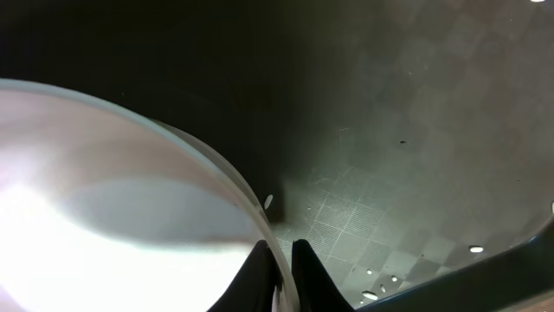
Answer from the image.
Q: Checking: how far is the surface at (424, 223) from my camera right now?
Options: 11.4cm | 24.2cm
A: 11.4cm
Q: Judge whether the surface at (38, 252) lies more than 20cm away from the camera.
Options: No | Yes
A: No
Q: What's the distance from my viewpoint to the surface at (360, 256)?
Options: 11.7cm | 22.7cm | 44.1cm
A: 11.7cm
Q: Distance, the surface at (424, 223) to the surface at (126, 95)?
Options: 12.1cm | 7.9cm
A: 12.1cm
